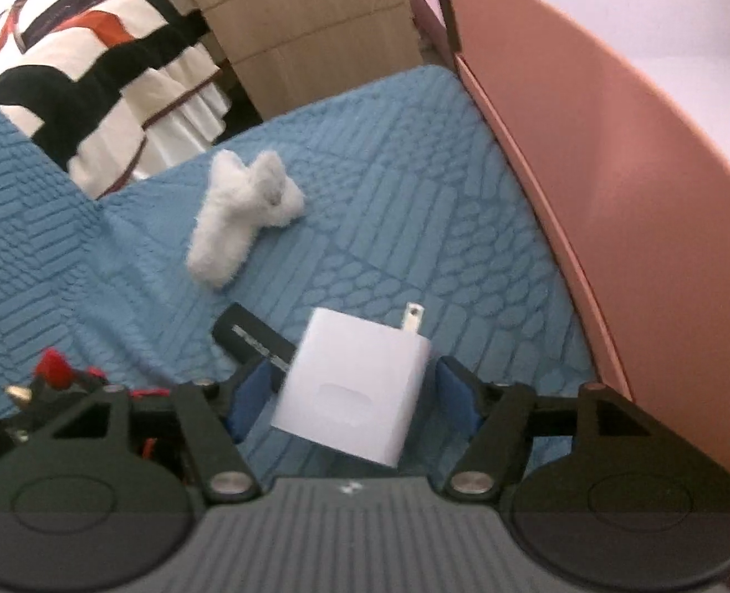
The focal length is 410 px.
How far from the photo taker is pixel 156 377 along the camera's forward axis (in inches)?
10.75

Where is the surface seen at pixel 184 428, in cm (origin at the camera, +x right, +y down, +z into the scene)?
(-3.5, 2.7, 7.2)

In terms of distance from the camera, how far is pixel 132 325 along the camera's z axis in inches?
12.18

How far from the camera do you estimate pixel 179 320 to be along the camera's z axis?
296 mm

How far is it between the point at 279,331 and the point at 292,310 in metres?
0.016

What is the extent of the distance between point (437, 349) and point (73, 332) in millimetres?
348

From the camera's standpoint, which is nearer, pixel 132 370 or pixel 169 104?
pixel 132 370

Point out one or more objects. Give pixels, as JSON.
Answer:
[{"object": "white charger", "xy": [355, 394]}]

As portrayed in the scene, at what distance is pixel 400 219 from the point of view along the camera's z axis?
0.901ft

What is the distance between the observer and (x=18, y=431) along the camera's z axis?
121mm

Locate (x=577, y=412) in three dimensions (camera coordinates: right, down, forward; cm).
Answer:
(4.6, 2.5, 7.7)

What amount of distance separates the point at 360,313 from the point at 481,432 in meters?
0.178

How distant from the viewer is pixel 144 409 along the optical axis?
0.076 m

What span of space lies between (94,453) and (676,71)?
1.315ft

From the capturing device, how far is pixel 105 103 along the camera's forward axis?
449 mm

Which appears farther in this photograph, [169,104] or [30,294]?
[169,104]

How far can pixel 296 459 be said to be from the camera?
8.40 inches

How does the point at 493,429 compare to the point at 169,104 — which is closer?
the point at 493,429
